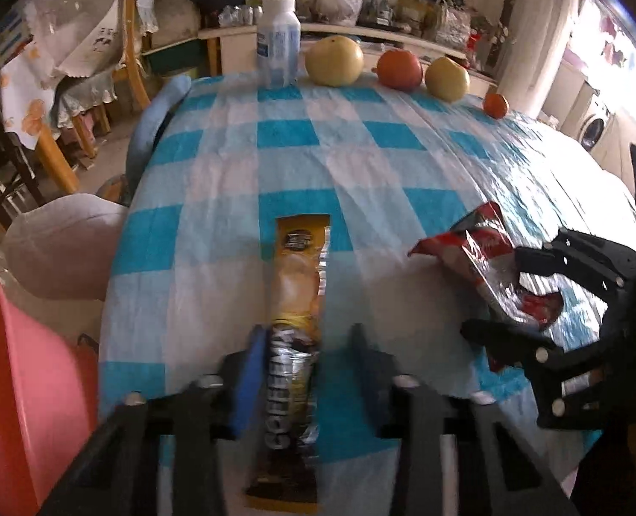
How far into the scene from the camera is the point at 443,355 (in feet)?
0.409

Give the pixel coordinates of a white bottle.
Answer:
(277, 34)

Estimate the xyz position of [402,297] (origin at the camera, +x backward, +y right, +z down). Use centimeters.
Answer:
(-14.3, 4.8, 2.2)

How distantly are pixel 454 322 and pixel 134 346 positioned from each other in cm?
18.3

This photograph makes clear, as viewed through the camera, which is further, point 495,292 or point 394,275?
point 394,275

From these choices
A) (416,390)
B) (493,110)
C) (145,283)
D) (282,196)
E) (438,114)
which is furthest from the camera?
(493,110)

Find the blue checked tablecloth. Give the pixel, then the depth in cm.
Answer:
(226, 167), 19.3 cm

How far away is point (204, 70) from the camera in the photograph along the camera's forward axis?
0.990 m

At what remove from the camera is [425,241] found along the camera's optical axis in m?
0.137

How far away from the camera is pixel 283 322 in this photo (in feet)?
0.370

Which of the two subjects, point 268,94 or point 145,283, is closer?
point 145,283

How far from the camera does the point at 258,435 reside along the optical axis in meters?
0.097

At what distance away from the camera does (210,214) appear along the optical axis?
0.165 meters

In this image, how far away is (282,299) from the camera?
4.72 inches

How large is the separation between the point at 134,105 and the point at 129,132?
1.021 feet

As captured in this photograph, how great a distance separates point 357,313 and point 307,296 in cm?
3.2

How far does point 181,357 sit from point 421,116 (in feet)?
1.167

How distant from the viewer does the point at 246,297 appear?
0.444 feet

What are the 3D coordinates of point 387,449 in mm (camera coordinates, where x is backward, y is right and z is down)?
(-97, 34, 91)
